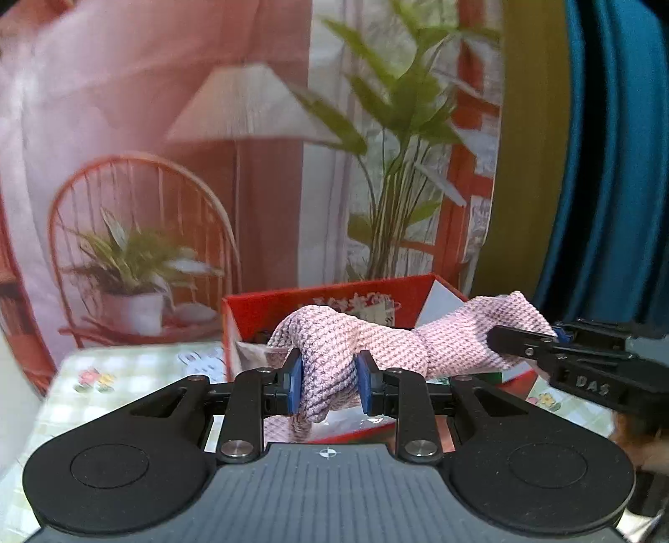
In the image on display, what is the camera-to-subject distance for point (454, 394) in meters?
0.085

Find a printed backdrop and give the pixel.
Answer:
[208, 166]

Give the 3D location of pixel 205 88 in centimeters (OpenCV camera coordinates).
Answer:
(-18.3, -28.5, 37.3)

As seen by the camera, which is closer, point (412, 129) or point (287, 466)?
point (287, 466)

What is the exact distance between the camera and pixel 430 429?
6.5 cm

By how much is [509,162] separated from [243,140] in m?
0.527

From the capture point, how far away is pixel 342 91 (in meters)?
0.424

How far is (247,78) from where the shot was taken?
38.0cm

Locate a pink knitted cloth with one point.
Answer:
(376,342)

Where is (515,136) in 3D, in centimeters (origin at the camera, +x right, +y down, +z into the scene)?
(39.5, -30.5, 52.2)

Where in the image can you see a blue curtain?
[606, 166]

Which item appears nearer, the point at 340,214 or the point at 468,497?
the point at 468,497

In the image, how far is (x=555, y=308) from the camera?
68.2 centimetres

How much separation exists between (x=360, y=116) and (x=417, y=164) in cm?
13.7

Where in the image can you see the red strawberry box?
(334, 299)

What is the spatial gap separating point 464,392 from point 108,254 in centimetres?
56.8

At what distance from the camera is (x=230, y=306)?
14.35 inches

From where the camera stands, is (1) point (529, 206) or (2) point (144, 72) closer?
(2) point (144, 72)

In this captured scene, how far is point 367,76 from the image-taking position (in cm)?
41.9

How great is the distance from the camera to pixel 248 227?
1.623ft

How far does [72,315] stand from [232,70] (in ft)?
1.859
